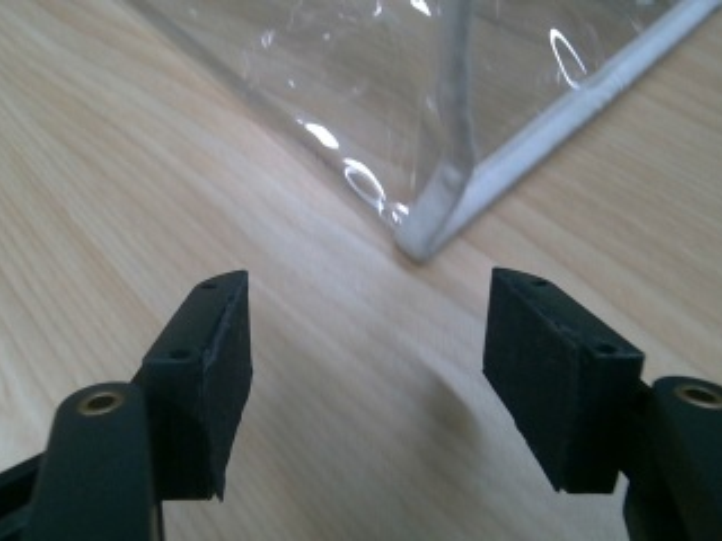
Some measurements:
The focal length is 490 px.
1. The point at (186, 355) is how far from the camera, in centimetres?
6.7 centimetres.
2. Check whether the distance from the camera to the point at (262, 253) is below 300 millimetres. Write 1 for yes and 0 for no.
1
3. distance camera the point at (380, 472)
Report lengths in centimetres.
10.8 centimetres.
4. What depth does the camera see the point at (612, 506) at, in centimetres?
10.8 centimetres.
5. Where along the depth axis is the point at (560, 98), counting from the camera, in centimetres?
17.8 centimetres.
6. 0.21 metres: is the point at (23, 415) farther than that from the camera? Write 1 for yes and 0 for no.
0
